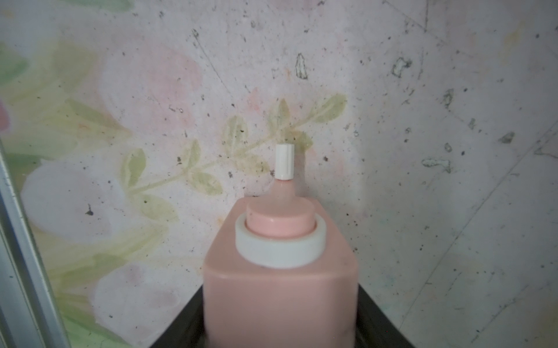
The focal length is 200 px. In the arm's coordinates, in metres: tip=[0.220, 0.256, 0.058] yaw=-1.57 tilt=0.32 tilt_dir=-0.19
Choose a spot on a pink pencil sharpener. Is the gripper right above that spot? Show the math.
Pink pencil sharpener: at (281, 289)
Going straight down, the gripper lands at: (273, 235)
Error right in the image ≈ -0.001 m
Error up in the image ≈ 0.021 m (measured parallel to the ground, though from here the point appears below the landing spot)
Image right, in the arm's axes = (cos(yaw), sin(yaw)) = (cos(-1.57), sin(-1.57)) = (0.001, -1.000)
Image up, in the arm's axes = (-sin(yaw), cos(yaw)) = (1.000, 0.001)
Move = error right × image right + error up × image up = -0.001 × (0.001, -1.000) + 0.021 × (1.000, 0.001) = (0.021, 0.001) m
Target = tip + move = (0.220, 0.256) + (0.021, 0.001) = (0.241, 0.257) m
Length of the move = √(0.021² + 0.001²) = 0.021 m
Lined up (within 0.02 m)? 0.021 ≥ 0.02, so no
